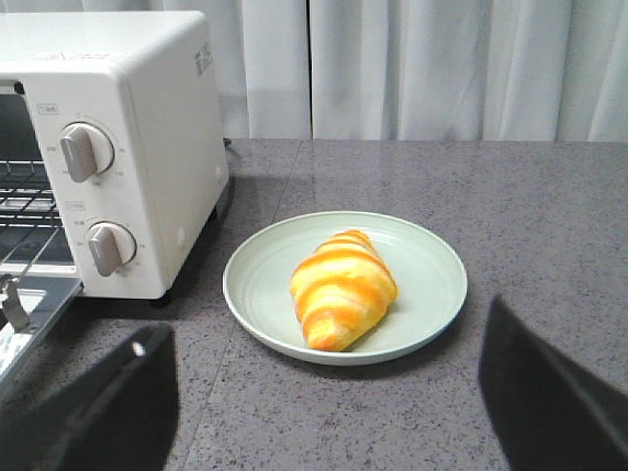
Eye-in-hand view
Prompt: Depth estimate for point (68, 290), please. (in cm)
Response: 41.0 centimetres.

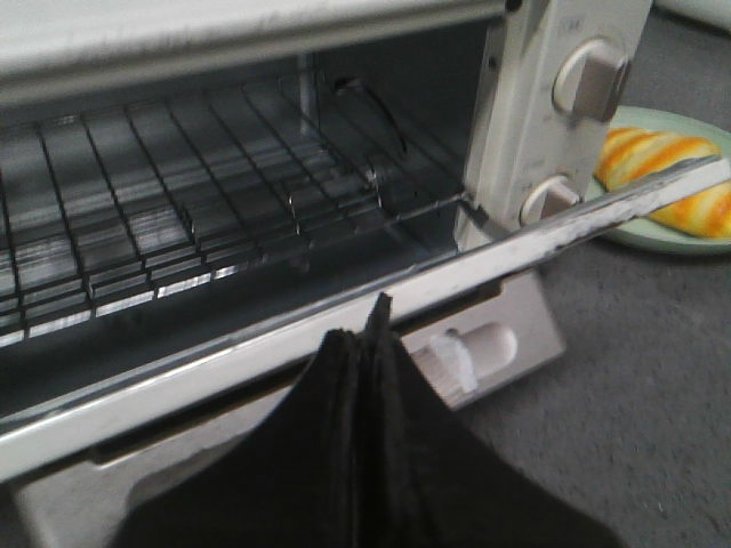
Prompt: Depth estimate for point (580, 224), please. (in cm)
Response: 23.1 centimetres.

